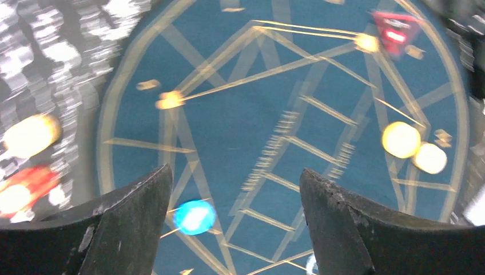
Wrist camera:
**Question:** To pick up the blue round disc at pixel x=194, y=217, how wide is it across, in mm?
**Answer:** 58 millimetres.

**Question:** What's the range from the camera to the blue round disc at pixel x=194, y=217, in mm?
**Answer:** 352 millimetres.

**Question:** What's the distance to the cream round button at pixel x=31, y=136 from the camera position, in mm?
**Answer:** 294 millimetres.

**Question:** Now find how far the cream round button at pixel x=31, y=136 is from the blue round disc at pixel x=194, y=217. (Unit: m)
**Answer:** 0.23 metres.

